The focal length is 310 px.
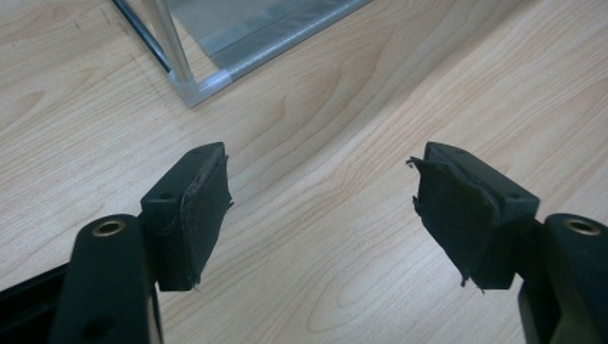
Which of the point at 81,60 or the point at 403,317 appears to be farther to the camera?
the point at 81,60

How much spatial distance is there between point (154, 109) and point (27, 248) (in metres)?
0.11

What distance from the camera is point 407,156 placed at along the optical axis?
0.21 metres

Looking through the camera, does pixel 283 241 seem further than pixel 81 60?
No

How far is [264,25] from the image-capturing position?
0.24 m

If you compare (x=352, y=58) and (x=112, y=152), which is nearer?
(x=112, y=152)

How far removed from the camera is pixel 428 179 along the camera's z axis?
0.10 meters

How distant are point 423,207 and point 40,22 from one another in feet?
0.95

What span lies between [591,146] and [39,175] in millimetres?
379

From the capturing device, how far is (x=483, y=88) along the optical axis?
24.1cm

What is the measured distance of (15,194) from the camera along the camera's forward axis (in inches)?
7.23

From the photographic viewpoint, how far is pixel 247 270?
0.18 metres

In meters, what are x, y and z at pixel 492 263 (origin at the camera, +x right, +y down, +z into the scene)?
(0.048, 0.023, 0.078)

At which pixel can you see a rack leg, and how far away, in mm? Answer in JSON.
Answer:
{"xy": [172, 43], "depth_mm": 160}

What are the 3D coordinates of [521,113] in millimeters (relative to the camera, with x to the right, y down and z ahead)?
(166, -44, 235)

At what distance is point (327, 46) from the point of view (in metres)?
0.24

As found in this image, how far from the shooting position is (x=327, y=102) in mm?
224

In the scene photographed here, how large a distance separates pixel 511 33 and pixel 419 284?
0.749 ft
